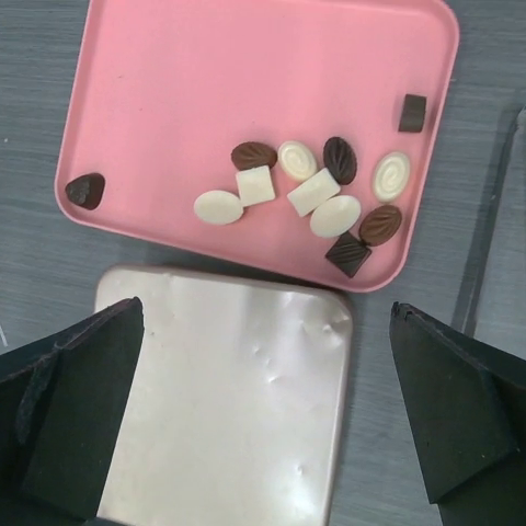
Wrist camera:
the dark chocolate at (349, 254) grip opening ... 2.6 centimeters
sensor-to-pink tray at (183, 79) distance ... 36.0 centimeters
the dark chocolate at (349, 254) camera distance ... 31.4 centimeters
